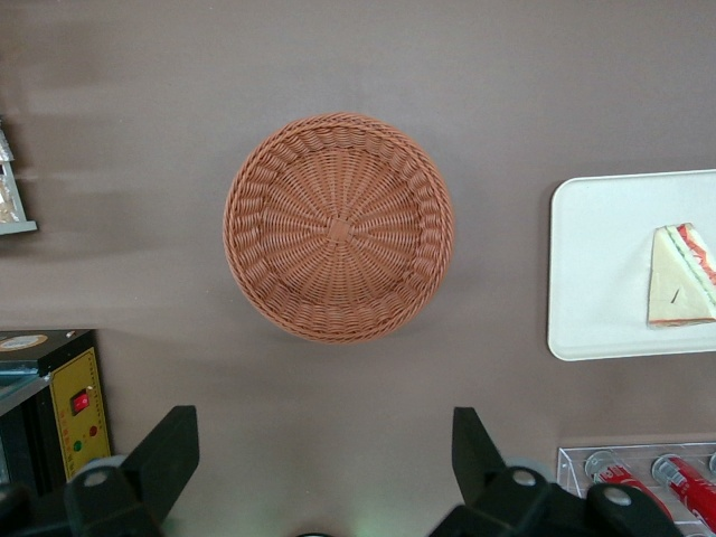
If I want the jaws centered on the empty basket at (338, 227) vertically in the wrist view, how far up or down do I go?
up: 43 millimeters

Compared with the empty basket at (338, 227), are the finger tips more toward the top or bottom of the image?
bottom

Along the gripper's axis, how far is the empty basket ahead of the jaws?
442 millimeters

